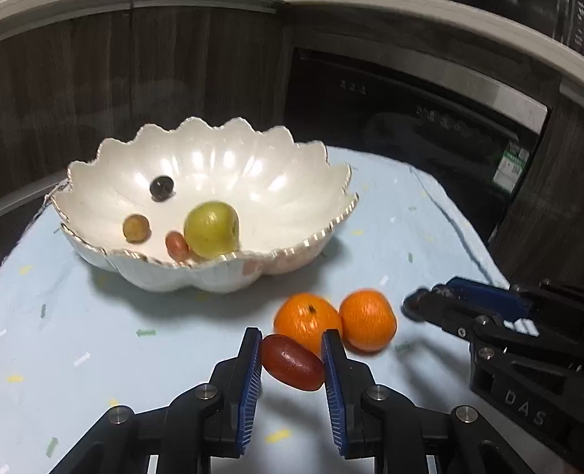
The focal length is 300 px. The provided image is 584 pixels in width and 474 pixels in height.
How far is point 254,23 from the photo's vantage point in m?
0.566

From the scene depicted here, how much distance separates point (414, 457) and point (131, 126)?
0.664 m

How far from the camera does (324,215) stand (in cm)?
26.9

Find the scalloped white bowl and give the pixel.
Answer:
(295, 167)

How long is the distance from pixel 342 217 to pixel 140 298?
0.173 meters

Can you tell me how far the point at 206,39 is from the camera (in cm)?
51.7

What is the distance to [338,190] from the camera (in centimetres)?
27.7

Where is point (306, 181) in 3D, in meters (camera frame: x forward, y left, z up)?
(0.327, -0.016, 0.062)

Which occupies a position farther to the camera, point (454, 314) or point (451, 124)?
point (451, 124)

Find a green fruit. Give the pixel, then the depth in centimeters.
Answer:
(210, 229), 21.9 centimeters

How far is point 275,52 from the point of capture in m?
0.657

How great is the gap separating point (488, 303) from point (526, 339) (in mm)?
59

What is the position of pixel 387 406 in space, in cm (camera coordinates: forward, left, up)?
(6.5, -2.5, -4.4)

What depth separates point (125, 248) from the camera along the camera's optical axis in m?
0.234

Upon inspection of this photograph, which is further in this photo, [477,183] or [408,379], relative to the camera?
[477,183]

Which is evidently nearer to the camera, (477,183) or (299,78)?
(477,183)

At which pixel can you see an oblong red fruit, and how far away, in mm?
[293,363], 105 mm

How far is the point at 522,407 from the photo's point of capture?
0.063 meters

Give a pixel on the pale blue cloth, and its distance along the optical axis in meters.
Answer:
(103,334), 0.174 meters

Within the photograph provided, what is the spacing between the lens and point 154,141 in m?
0.330

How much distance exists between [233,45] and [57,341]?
2.194 feet
